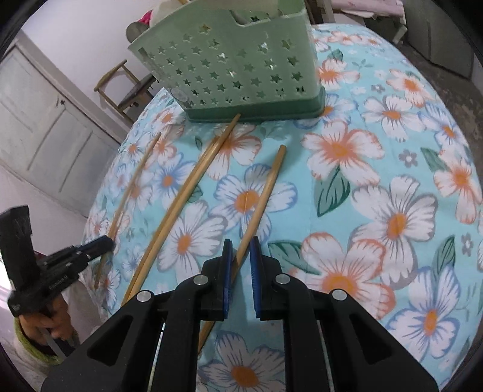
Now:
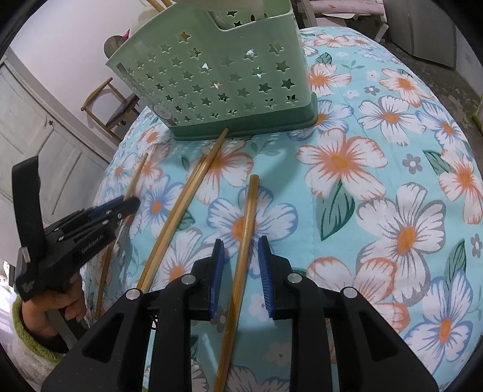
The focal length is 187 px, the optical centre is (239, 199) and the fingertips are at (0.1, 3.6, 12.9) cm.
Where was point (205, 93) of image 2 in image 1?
[221, 79]
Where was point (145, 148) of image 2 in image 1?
[160, 128]
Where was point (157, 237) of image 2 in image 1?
[168, 209]
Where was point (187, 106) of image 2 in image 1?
[203, 91]
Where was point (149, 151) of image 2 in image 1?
[164, 131]
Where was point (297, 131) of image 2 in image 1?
[303, 120]
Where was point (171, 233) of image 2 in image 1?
[181, 206]
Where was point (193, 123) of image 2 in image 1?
[207, 107]
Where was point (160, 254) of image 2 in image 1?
[169, 226]
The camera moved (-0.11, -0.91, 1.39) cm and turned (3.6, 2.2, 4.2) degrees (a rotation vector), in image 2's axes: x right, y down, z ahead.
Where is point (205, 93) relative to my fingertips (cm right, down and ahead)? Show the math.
Same point in image 1: (221, 79)
Lens distortion: too large to triangulate
Depth by eye ≈ 14.1 cm
Right of the camera ≈ -2.9 cm
Down from the camera ≈ -9.3 cm
From the fingertips = (right, down, depth) - fingertips = (-2.9, -9.3, 14.1) - (0.1, 3.6, 12.9) = (-3.0, -12.9, 1.2) cm
Between the fingers? no
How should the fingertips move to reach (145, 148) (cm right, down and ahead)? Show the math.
Same point in image 1: (160, 128)
Lens distortion: too large to triangulate
Depth by eye ≈ 23.5 cm
Right of the camera ≈ -13.4 cm
Down from the camera ≈ -7.3 cm
From the fingertips = (right, down, depth) - fingertips = (-13.4, -7.3, 23.5) - (0.1, 3.6, 12.9) = (-13.5, -10.9, 10.6) cm
Between the fingers? no
